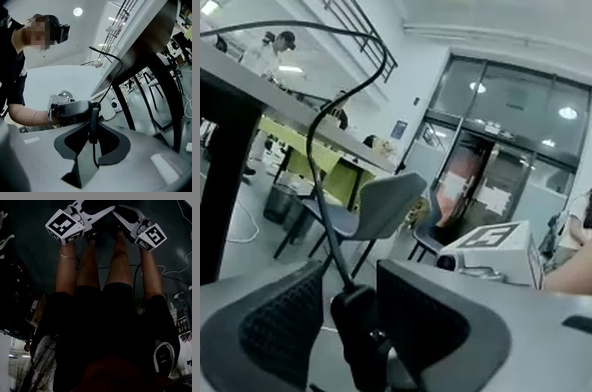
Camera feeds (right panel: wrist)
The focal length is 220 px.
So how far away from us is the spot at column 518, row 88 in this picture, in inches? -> 173.3 inches
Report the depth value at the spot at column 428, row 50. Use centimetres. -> 489.4 centimetres
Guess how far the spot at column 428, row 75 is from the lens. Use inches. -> 190.9 inches
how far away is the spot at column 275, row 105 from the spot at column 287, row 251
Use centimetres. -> 137.1 centimetres
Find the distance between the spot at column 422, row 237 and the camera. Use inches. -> 70.7 inches
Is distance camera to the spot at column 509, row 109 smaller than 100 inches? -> no
